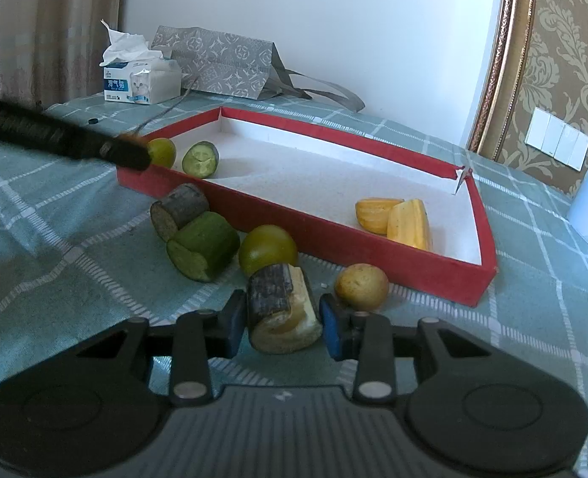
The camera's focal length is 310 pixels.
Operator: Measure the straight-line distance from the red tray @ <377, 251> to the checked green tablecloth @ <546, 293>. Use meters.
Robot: 0.189 m
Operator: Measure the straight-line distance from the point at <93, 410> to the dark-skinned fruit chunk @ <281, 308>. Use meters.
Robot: 0.087 m
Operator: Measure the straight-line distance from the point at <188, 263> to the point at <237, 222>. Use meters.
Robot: 0.058 m
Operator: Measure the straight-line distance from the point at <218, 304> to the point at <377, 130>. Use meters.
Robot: 0.460 m
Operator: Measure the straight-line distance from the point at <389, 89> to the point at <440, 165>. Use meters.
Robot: 0.481 m
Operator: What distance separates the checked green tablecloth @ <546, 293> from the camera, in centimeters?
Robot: 21.9 cm
